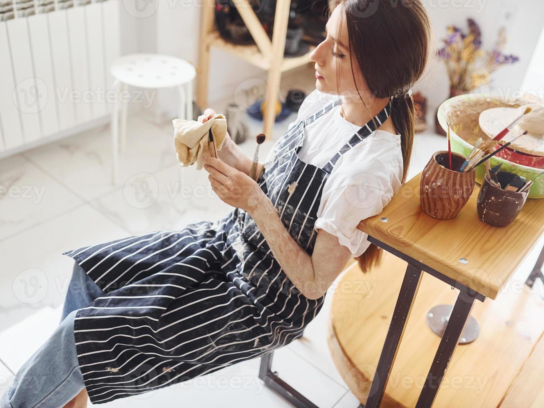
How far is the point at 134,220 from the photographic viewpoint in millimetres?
2307

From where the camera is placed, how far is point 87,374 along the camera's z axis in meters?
1.20

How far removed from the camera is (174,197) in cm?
248

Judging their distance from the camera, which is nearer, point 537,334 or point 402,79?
point 402,79

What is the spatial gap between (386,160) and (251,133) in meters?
1.90

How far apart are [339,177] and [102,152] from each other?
1836 mm

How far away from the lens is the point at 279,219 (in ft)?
4.11

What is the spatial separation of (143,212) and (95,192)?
0.26 metres

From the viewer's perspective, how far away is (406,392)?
1.37 meters

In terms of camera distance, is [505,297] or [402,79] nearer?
[402,79]

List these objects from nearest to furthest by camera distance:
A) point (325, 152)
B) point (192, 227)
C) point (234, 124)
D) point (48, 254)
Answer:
point (325, 152) → point (192, 227) → point (48, 254) → point (234, 124)

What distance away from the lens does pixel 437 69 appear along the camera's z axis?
325 cm

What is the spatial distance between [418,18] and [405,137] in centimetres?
26

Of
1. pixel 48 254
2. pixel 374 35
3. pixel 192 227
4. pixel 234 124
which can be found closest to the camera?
pixel 374 35

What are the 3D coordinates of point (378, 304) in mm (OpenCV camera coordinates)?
(312, 292, 1621)

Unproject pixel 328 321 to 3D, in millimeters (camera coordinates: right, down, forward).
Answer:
(162, 337, 1598)

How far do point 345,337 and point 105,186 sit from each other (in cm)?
142

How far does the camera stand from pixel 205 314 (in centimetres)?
127

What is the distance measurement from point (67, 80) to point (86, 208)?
0.58 metres

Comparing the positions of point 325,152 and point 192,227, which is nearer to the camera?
point 325,152

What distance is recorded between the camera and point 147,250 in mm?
1379

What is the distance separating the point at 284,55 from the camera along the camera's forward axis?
2.91 m

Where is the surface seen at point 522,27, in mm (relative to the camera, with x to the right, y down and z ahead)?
(1331, -938, 2950)
